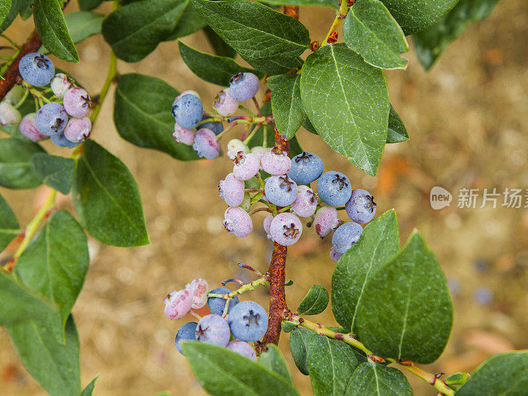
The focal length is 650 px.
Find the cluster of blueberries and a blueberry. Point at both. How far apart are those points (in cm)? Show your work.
Cluster of blueberries: pixel (220, 319), depth ~ 24.3 cm
Blueberry: pixel (248, 321), depth ~ 24.0 cm
Gap across the image ~ 1.1 cm
Depth gap = 24.3 - 24.0 = 0.3 cm
Total distance = sqrt(gap across the image**2 + depth gap**2) = sqrt(1.1**2 + 0.3**2) = 1.1 cm
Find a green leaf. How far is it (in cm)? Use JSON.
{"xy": [407, 307], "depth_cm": 23.3}
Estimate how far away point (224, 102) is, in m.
0.29
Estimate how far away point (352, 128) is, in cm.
24.7
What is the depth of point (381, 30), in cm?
23.3
